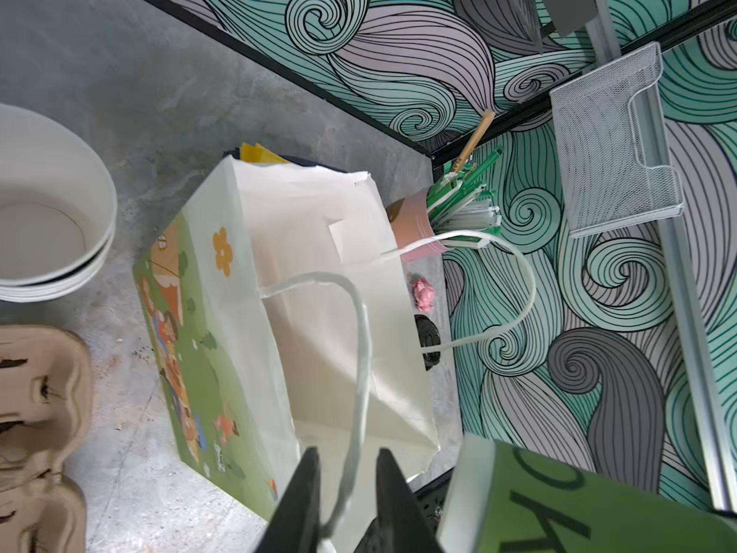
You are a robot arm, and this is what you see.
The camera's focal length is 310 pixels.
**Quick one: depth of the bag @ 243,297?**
16.1 centimeters

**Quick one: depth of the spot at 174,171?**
37.9 centimeters

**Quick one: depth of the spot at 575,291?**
68.2 centimeters

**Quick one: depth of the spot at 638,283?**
61.3 centimeters

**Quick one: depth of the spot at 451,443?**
70.2 centimeters

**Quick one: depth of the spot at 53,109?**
30.4 centimeters

